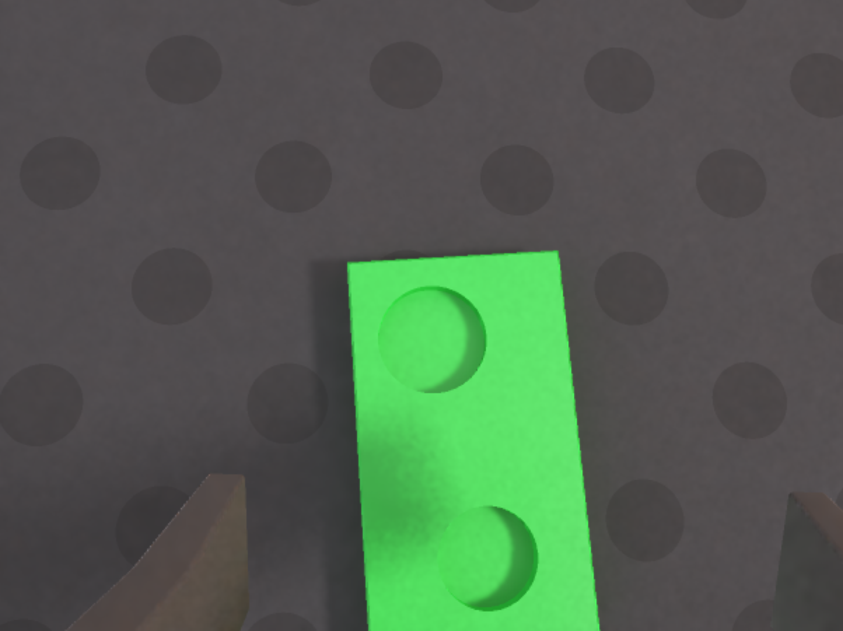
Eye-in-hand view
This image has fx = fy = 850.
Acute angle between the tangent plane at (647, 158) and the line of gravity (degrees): 90
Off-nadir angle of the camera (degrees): 11
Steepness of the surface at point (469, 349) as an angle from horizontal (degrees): 0
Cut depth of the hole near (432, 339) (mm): 4
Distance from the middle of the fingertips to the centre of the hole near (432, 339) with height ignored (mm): 41
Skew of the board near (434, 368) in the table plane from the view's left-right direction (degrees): 86
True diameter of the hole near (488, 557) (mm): 21
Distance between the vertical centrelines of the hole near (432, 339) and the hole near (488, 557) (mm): 47
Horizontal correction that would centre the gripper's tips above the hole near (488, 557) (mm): 6
